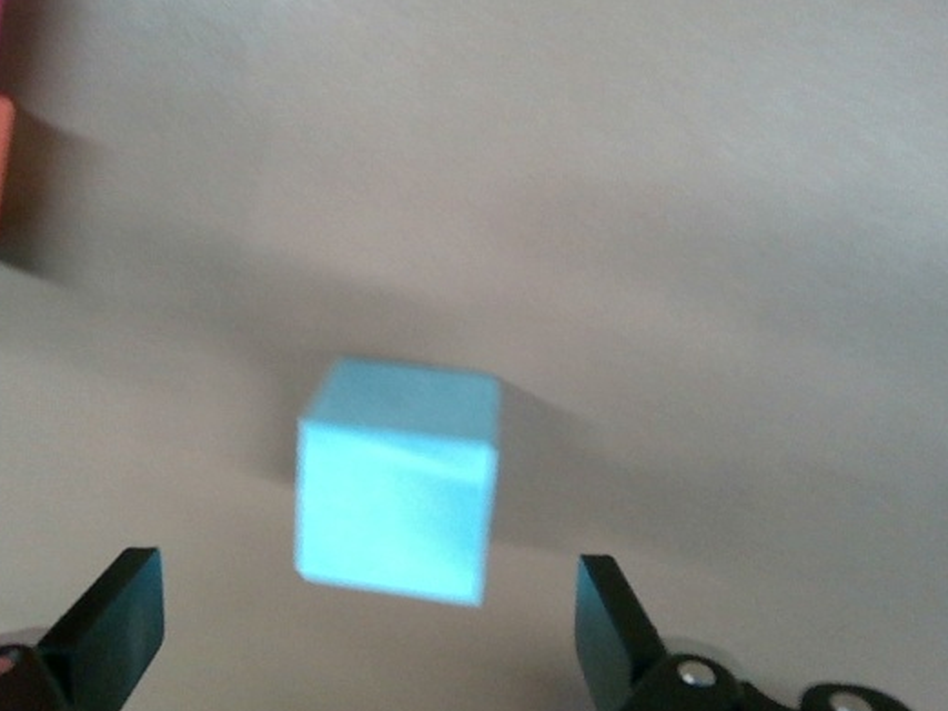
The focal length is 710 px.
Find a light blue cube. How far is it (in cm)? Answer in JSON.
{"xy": [399, 439], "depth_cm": 21.8}
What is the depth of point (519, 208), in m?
0.248
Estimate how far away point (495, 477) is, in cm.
28.2
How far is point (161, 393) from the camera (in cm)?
28.9
